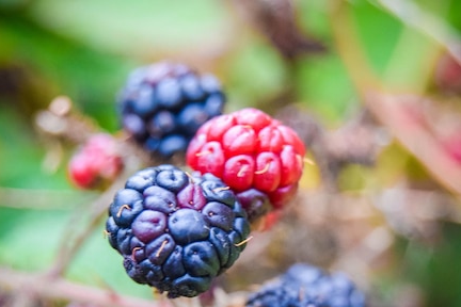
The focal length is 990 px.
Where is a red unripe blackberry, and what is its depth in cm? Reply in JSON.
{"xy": [250, 155], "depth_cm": 13.3}
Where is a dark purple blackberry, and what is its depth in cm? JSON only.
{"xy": [176, 229], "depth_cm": 12.3}
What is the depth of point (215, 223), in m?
0.125
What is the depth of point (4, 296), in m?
0.160
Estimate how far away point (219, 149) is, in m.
0.134
